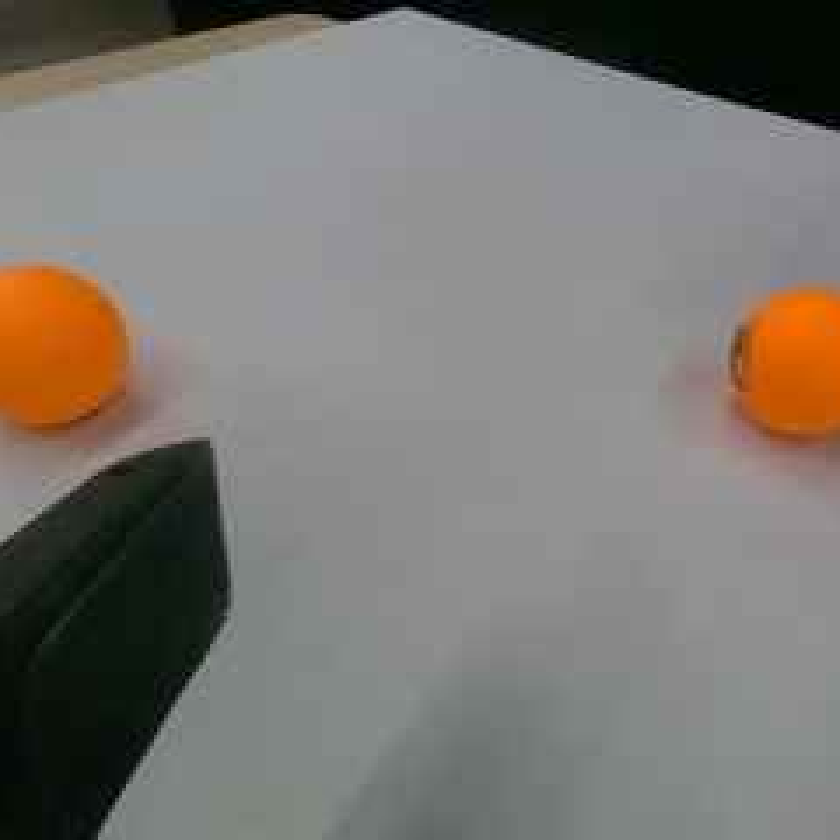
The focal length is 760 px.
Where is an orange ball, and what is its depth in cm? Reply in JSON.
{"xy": [33, 330], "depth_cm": 17.4}
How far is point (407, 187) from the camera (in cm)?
31.0
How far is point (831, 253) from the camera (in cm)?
29.9
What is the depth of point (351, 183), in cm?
30.8
